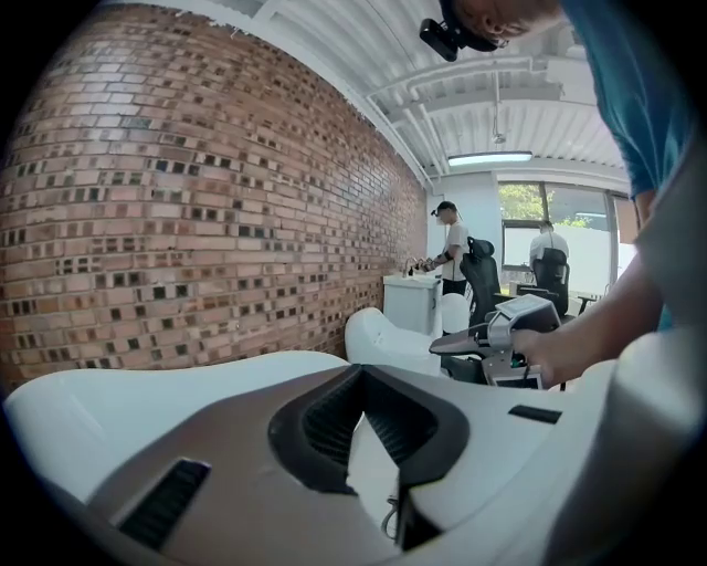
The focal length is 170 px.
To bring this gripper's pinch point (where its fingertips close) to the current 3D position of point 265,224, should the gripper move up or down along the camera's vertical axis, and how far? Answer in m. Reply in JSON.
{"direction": "up", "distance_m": 0.317}

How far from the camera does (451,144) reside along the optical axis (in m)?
2.071

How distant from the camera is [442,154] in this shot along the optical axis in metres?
2.108

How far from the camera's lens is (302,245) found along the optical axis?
946 mm

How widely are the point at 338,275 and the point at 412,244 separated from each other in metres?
1.671

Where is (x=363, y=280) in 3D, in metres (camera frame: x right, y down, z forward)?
(0.068, 0.024, 1.488)

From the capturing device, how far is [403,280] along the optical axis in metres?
1.669

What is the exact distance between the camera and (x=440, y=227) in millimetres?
3007

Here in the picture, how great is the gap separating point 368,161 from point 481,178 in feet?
8.285

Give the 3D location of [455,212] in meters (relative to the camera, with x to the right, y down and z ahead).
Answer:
(1.046, -0.683, 1.551)

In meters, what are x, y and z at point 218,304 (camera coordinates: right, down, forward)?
(-0.605, 0.119, 0.606)

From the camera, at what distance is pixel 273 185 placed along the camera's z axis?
75.8cm

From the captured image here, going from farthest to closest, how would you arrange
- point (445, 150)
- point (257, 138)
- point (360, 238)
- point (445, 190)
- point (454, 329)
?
point (445, 190)
point (445, 150)
point (360, 238)
point (257, 138)
point (454, 329)

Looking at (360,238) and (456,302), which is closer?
(456,302)

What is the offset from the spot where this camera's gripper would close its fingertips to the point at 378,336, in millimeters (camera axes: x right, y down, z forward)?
(148, 368, 1035)

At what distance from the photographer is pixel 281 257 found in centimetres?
84.7

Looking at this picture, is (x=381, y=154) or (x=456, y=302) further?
(x=381, y=154)

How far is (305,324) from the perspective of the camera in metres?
1.009

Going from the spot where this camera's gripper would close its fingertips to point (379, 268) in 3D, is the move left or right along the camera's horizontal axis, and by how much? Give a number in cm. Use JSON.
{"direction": "right", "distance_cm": 22.8}

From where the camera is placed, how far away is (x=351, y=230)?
1301 mm

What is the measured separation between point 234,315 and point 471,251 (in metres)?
1.666

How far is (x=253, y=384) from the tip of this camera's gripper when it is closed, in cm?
81.1

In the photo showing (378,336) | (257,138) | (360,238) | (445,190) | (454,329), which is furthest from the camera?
(445,190)

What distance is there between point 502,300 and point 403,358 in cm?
72.0

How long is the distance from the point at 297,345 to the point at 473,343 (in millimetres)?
986

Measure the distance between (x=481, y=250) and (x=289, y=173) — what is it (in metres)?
1.566

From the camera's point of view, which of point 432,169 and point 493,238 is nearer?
point 493,238
